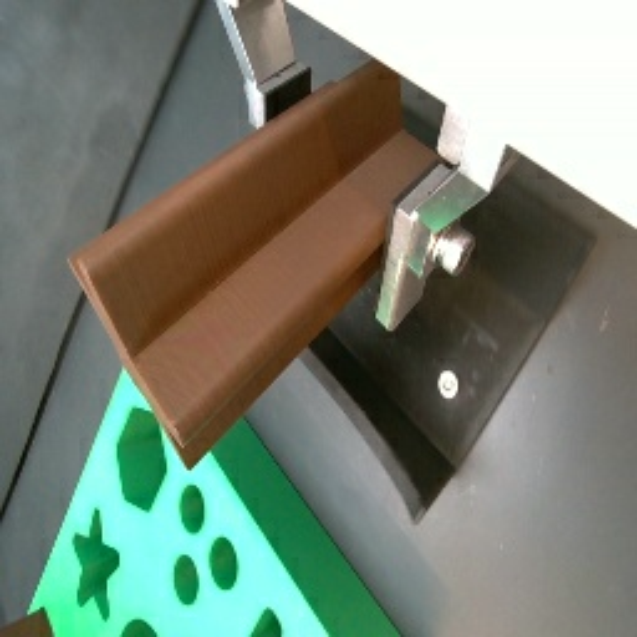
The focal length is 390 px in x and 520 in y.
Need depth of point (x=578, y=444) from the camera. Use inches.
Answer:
Approx. 7.1 inches.
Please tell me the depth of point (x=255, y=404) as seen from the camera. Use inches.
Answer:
Approx. 10.8 inches.
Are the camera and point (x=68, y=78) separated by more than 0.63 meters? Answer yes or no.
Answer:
No.
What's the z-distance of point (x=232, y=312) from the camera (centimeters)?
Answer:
Approx. 11.1 centimeters.
